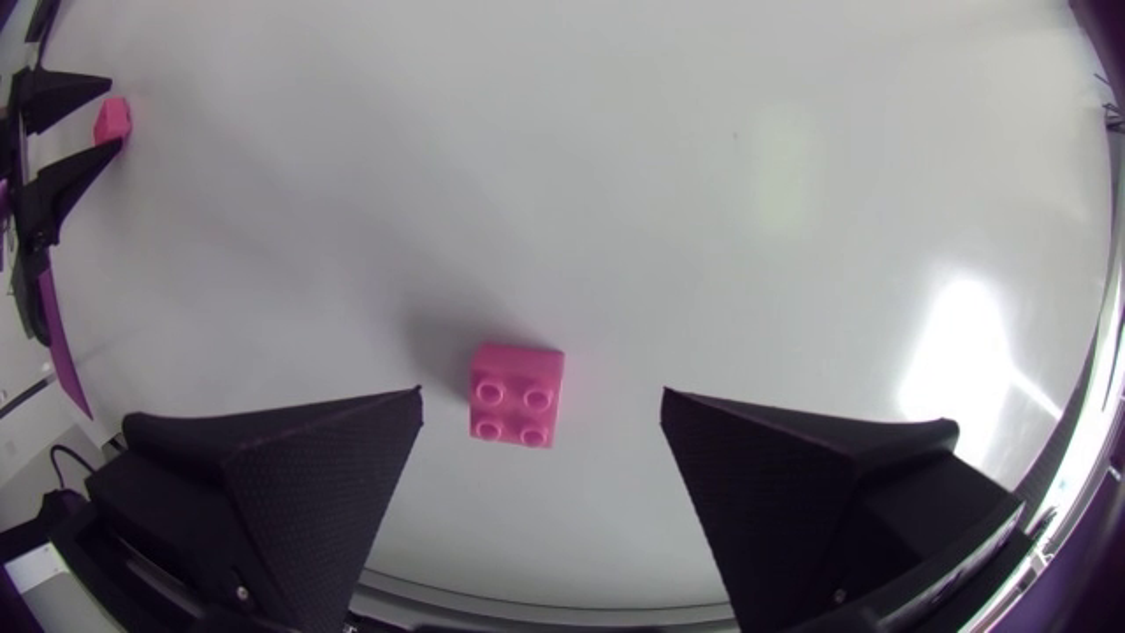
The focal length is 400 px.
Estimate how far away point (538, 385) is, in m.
0.13
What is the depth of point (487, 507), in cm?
17.4
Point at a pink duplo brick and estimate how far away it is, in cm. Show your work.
Location: (517, 371)
Edges: (508, 442), (519, 346)
Apparent size = √((519 − 508)² + (442 − 346)²) = 97 px
Actual size ≈ 3.6 cm
Distance from the camera = focal length × actual size ÷ apparent size = 400 × 3.6 ÷ 97 = 14.8 cm
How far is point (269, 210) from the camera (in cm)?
14.3
